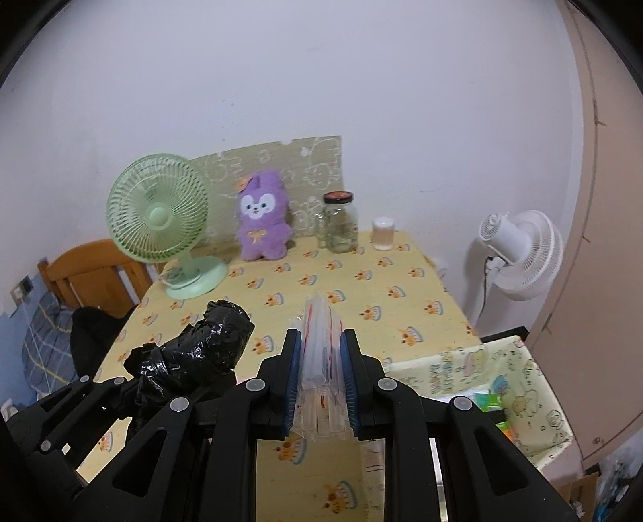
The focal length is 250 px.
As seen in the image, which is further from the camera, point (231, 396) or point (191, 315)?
point (191, 315)

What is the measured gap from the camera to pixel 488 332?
40.34 inches

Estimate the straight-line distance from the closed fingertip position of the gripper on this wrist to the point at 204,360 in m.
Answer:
0.06

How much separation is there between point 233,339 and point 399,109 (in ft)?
2.21

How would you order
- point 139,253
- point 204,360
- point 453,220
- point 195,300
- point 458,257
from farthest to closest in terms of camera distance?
1. point 458,257
2. point 453,220
3. point 195,300
4. point 139,253
5. point 204,360

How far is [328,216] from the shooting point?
0.57 m

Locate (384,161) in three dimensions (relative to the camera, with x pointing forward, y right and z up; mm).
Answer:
(601, 175, 307)

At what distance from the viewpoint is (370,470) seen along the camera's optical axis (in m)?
0.14

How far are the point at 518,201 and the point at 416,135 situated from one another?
1.568 feet

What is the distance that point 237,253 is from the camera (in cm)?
66.5

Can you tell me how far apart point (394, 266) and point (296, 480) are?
460 mm

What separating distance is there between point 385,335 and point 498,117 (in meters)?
0.76

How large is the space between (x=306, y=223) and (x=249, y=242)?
0.18m

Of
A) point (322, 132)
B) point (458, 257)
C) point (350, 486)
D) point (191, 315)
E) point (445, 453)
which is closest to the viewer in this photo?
point (445, 453)

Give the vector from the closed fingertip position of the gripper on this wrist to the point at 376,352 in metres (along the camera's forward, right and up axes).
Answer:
(0.222, 0.084, -0.079)

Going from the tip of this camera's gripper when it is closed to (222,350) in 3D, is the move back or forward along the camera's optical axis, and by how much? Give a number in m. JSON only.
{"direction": "back", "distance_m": 0.025}

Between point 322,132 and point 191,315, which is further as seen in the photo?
point 322,132

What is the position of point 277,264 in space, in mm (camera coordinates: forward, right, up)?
(597, -101, 27)

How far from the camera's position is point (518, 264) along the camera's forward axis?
549 millimetres

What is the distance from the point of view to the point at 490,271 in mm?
618

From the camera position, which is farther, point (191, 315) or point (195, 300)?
point (195, 300)

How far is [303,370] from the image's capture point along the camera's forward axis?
3.81 inches

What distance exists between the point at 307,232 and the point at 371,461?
62.8 cm

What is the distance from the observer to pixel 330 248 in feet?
2.04

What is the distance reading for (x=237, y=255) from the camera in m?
0.66

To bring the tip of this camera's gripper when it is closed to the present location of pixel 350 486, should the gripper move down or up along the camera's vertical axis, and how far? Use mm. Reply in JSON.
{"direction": "down", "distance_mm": 191}

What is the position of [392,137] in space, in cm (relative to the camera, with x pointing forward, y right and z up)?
(56.5, 19.5, 36.6)
